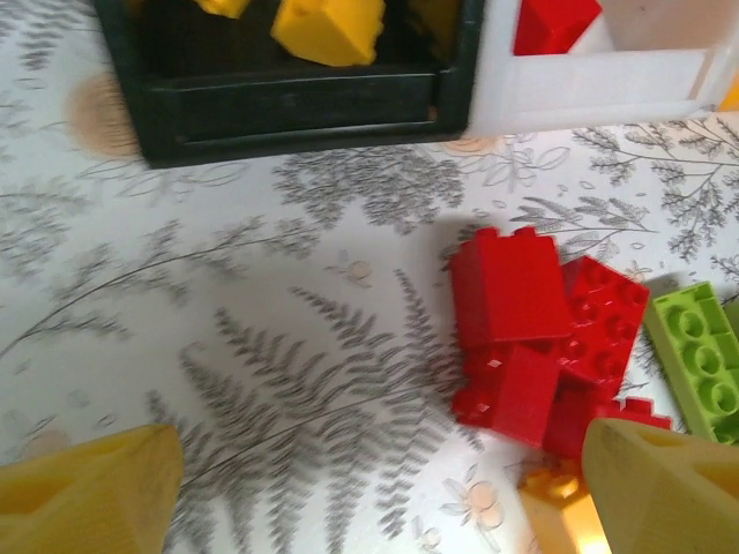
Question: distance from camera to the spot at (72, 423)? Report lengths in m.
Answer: Depth: 0.154m.

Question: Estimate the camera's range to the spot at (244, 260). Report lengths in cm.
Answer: Depth: 17.7cm.

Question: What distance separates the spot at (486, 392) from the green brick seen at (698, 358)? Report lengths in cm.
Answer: Close to 10.8cm.

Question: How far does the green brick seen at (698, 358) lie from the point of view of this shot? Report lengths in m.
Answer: Approximately 0.193m.

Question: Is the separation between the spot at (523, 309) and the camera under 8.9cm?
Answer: No

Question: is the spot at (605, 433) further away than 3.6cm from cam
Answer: Yes

